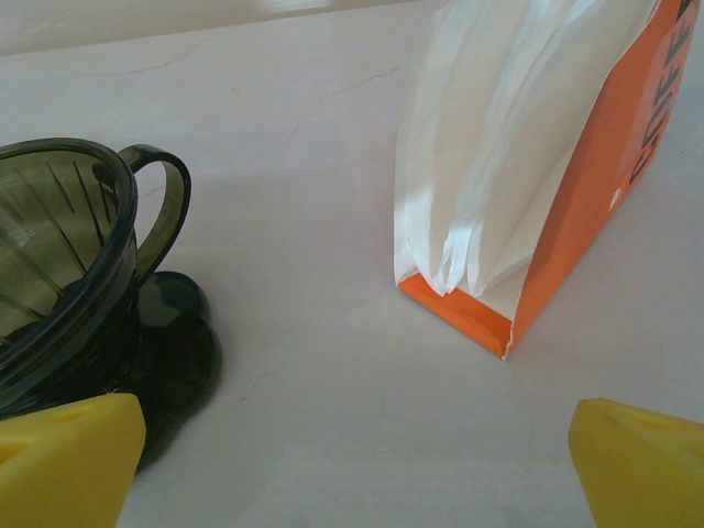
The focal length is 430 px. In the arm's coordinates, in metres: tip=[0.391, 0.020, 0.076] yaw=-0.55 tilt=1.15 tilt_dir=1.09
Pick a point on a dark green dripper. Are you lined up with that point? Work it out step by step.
Dark green dripper: at (66, 276)
Where the gripper would land if it went straight down: (382, 485)
Gap right in the picture ~ -0.121 m
Gap up in the picture ~ 0.070 m
Picture right, in the arm's axes = (cos(yaw), sin(yaw)) = (cos(-0.55), sin(-0.55)) = (0.853, -0.523)
Picture up, in the arm's axes = (-sin(yaw), cos(yaw)) = (0.523, 0.853)
Move = gap right * picture right + gap up * picture up = -0.121 * (0.853, -0.523) + 0.070 * (0.523, 0.853) = (-0.067, 0.123) m
New position = tip + move = (0.391, 0.020) + (-0.067, 0.123) = (0.324, 0.143) m
Distance to move = sqrt((-0.067)**2 + 0.123**2) = 0.140 m
Lined up (within 0.02 m)? 0.140 >= 0.02, so no
